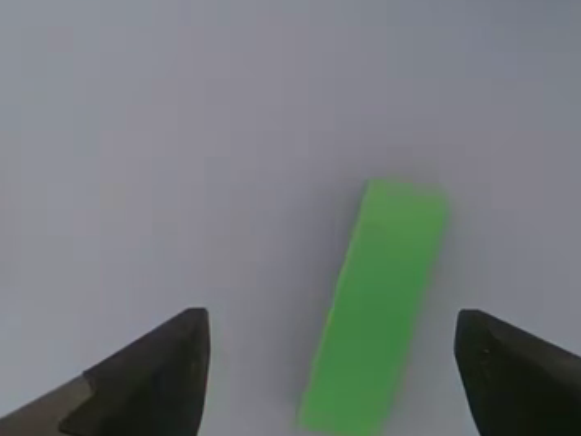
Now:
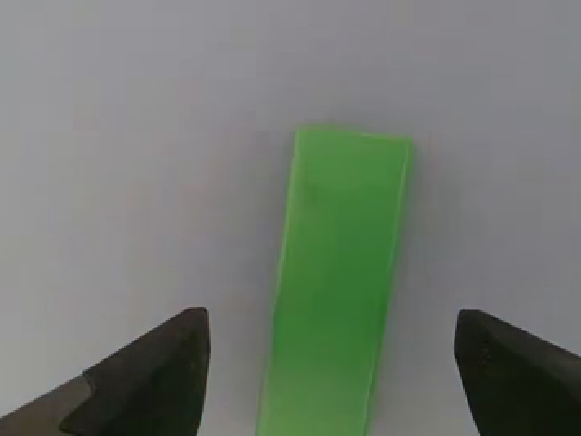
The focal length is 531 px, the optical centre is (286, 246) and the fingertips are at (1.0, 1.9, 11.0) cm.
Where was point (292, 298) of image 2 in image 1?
[347, 297]
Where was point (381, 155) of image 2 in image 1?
[424, 208]
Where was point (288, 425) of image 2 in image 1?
[328, 395]
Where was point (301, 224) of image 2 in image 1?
[359, 247]
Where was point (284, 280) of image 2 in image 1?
[343, 284]
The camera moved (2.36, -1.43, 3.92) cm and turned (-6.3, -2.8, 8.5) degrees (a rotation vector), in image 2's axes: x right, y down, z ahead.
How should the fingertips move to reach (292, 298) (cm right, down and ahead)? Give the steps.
Match in image 1: (347, 297)
Lens distortion: small
With the camera's turn undone = (347, 297) rotated by (6.3, 2.8, -8.5) degrees = (376, 227)
Disparity in x = 376 - 292 = 84 px
Pixels from centre = 376 - 286 = 90 px
Depth = (focal length × move right - pixels from centre × move ahead) / disparity = (531 × 2.36 - 90 × 3.92) / 84 = (1253.16 - 352.8) / 84 = 900.36 / 84 = 10.7 cm
Right of the camera = (x - centre x) × depth / focal length = (292 - 286) × 10.7 / 531 = 0.1 cm
Down from the camera = (y - centre y) × depth / focal length = (298 - 246) × 10.7 / 531 = 1.0 cm
From the fingertips = (right, down, depth) - fingertips = (0.1, 1.0, 10.7) - (1.0, 1.9, 11.0) = (-0.9, -0.9, -0.3) cm
Is that point where the fingertips would close? yes
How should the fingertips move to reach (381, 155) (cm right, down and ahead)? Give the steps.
Match in image 1: (424, 208)
Lens distortion: small
With the camera's turn undone = (424, 208) rotated by (6.3, 2.8, -8.5) degrees = (443, 125)
Disparity in x = 443 - 381 = 62 px
Pixels from centre = 443 - 286 = 157 px
Depth = (focal length × move right - pixels from centre × move ahead) / disparity = (531 × 2.36 - 157 × 3.92) / 62 = (1253.16 - 615.44) / 62 = 637.72 / 62 = 10.3 cm
Right of the camera = (x - centre x) × depth / focal length = (381 - 286) × 10.3 / 531 = 1.8 cm
Down from the camera = (y - centre y) × depth / focal length = (155 - 246) × 10.3 / 531 = -1.8 cm
From the fingertips = (right, down, depth) - fingertips = (1.8, -1.8, 10.3) - (1.0, 1.9, 11.0) = (0.8, -3.7, -0.7) cm
Is that point where the fingertips would close? no
